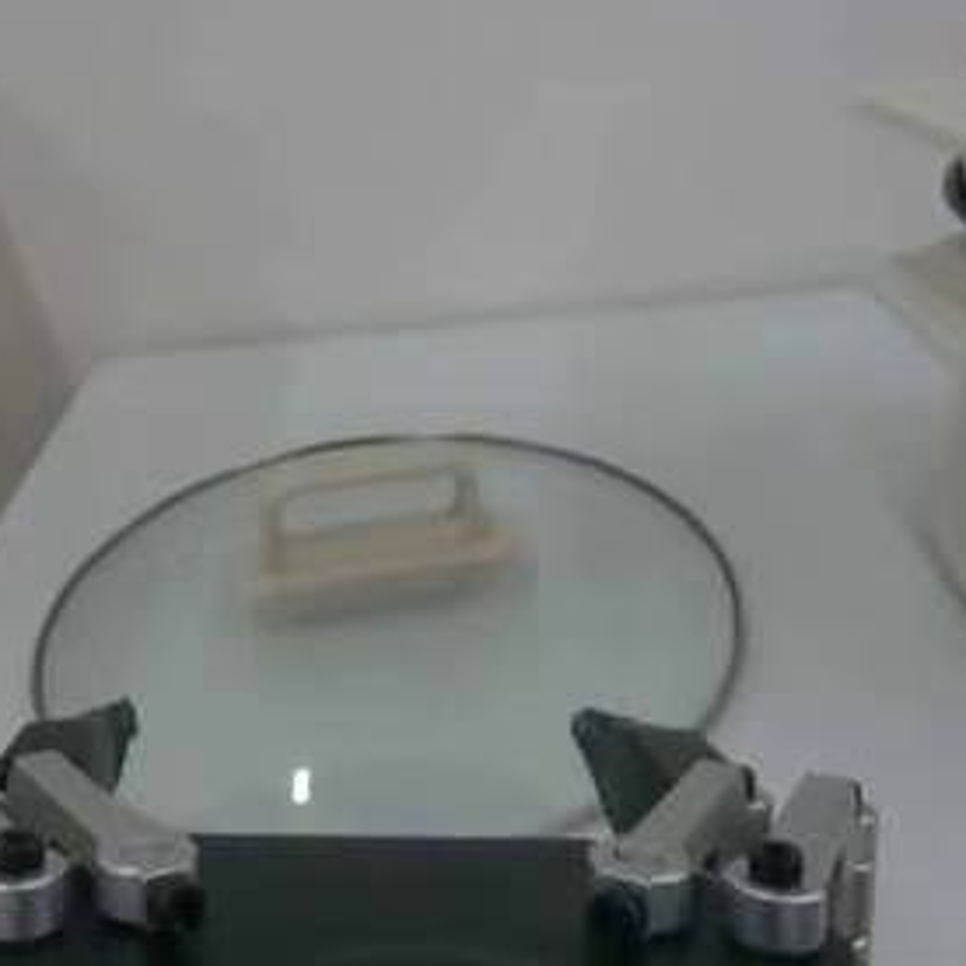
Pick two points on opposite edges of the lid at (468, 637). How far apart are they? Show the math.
Actual size: about 27.7 cm
Edge pixels: (43, 637), (740, 637)
Apparent size = 740 - 43 = 697 px
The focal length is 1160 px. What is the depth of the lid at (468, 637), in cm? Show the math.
Depth = focal length * actual size / apparent size = 1160 * 27.7 / 697 = 46.1 cm
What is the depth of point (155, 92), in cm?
67.9
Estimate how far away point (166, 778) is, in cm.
40.0
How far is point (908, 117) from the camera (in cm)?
32.2
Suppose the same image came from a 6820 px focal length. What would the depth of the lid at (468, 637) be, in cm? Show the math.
Depth = focal length * actual size / apparent size = 6820 * 27.7 / 697 = 271.0 cm
